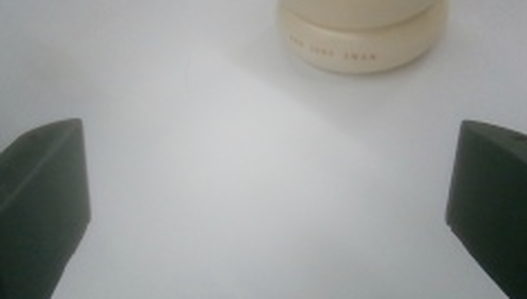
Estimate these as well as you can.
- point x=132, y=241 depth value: 23.4cm.
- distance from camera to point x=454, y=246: 21.6cm.
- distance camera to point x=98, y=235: 23.9cm.
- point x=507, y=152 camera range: 8.8cm.
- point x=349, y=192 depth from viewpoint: 24.0cm.
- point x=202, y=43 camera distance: 33.2cm.
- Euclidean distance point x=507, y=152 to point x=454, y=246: 14.0cm.
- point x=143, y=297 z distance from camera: 21.6cm.
